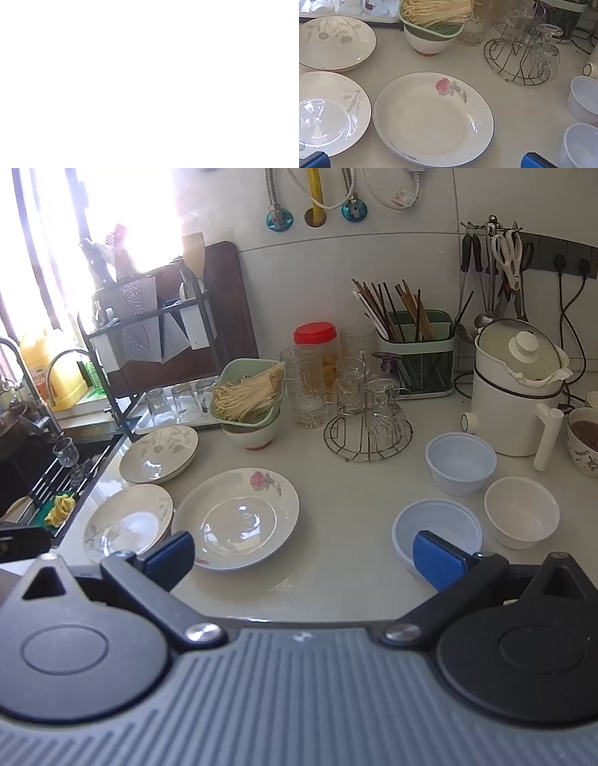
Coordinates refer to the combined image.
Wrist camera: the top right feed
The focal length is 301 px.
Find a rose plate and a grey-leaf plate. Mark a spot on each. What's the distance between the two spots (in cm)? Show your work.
Rose plate: pixel (433, 120), depth: about 52.1 cm
Grey-leaf plate: pixel (317, 115), depth: about 48.7 cm
Difference in the image plane: about 19.9 cm
Depth difference = 52.1 - 48.7 = 3.4 cm
Distance = sqrt(difference in the image plane^2 + depth difference^2) = sqrt(19.9^2 + 3.4^2) = 20.2 cm
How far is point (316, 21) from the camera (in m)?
0.63
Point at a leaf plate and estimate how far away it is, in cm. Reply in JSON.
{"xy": [333, 42], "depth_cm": 63.1}
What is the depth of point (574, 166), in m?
0.45
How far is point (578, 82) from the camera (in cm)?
61.9
